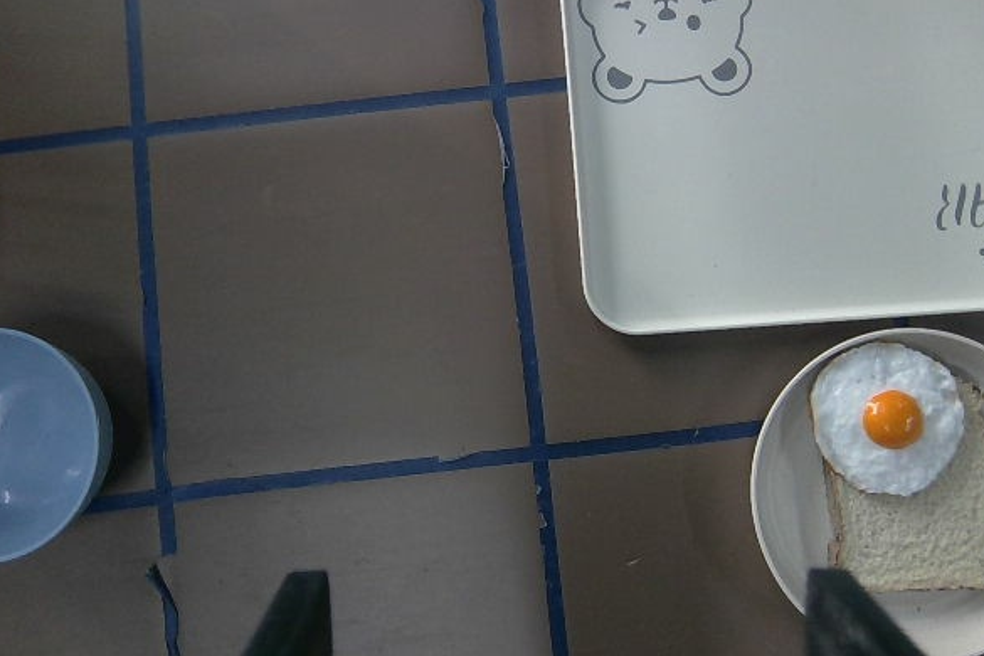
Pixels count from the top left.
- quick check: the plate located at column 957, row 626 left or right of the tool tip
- I'd say right.
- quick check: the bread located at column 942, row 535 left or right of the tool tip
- I'd say right.
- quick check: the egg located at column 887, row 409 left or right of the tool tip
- I'd say right.
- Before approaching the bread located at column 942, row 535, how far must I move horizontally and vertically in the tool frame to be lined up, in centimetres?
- It's 25.4 cm to the right and 11.1 cm down in the gripper's frame.
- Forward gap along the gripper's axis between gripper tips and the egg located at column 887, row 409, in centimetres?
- Around 29.7 cm to go.
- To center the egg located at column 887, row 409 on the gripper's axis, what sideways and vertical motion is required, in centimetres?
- The alignment correction needed for the egg located at column 887, row 409 in gripper coordinates is 21.6 cm to the right and 3.3 cm down.
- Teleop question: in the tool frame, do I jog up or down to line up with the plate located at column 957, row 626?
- In the tool frame, the vertical direction toward the plate located at column 957, row 626 is down.
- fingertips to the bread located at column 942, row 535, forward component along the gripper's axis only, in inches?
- It's 11.7 in.
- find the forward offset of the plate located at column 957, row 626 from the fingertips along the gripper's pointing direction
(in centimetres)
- Approximately 29.3 cm.
